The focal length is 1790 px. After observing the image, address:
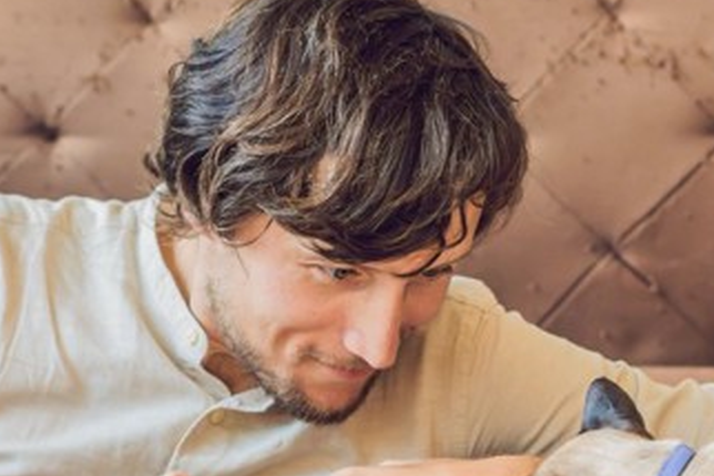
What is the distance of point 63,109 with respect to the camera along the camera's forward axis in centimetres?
241

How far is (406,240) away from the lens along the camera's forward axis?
66.0 inches

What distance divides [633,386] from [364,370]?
370 millimetres

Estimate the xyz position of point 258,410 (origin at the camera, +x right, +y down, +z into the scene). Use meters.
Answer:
(-0.10, 0.18, 1.85)

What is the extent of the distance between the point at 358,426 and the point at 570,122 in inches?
23.8

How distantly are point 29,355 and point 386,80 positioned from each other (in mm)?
479

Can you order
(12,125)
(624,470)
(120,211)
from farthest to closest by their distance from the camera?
(12,125) → (120,211) → (624,470)

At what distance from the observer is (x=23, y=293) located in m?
1.92

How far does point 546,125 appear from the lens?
2307 mm

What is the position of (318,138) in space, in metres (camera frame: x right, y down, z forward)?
(-0.04, -0.10, 1.73)

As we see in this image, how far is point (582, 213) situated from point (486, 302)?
36cm

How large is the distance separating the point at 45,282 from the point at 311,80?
40cm

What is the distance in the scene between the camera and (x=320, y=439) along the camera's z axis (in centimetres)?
187

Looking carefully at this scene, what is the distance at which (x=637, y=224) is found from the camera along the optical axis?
2288 millimetres

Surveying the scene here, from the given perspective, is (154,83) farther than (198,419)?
Yes

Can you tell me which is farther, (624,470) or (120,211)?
(120,211)

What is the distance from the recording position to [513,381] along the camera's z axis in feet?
6.40

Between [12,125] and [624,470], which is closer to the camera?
[624,470]

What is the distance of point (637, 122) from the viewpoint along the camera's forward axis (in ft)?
7.50

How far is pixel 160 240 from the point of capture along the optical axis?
78.2 inches

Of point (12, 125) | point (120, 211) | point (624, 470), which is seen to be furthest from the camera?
point (12, 125)

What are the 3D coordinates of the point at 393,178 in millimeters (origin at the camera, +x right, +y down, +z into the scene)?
(35, -56, 1685)

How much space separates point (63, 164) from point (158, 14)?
235 mm
